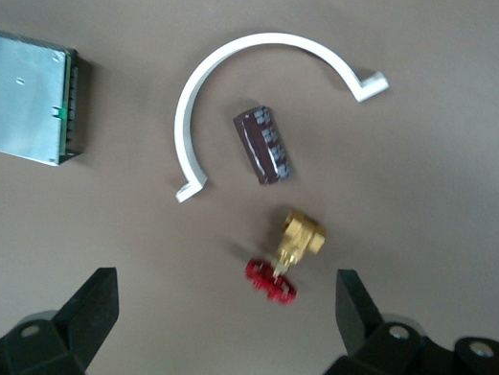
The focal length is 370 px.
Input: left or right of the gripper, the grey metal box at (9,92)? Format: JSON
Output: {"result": "left"}
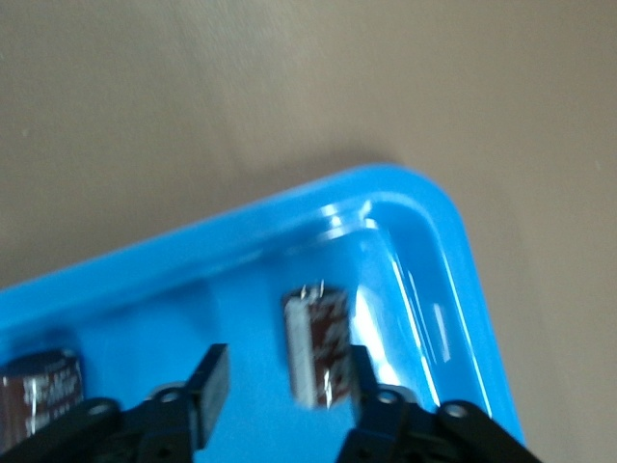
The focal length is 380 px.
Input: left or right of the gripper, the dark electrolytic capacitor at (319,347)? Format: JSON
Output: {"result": "right"}
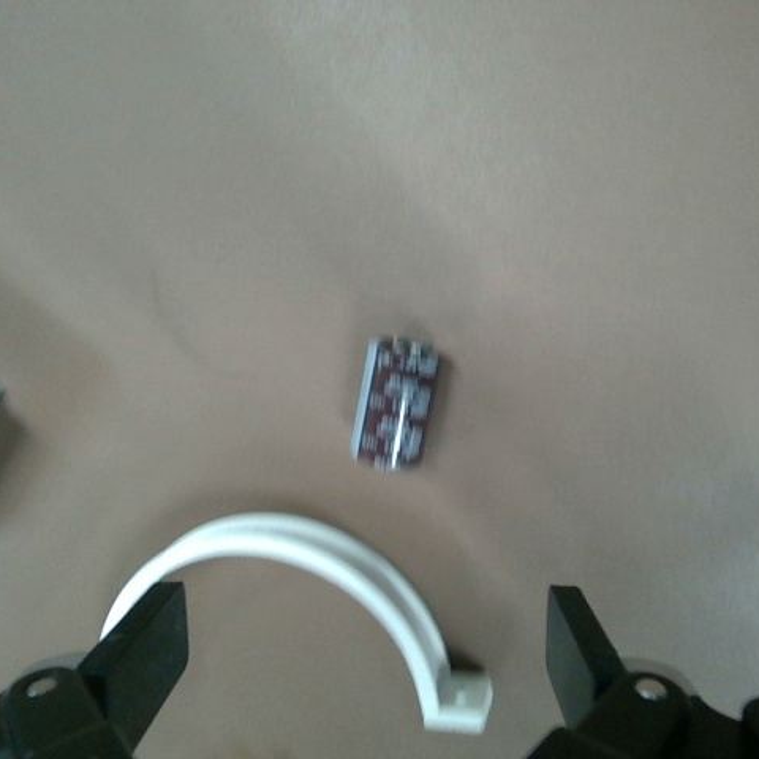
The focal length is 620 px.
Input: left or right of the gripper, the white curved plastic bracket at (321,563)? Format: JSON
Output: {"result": "left"}
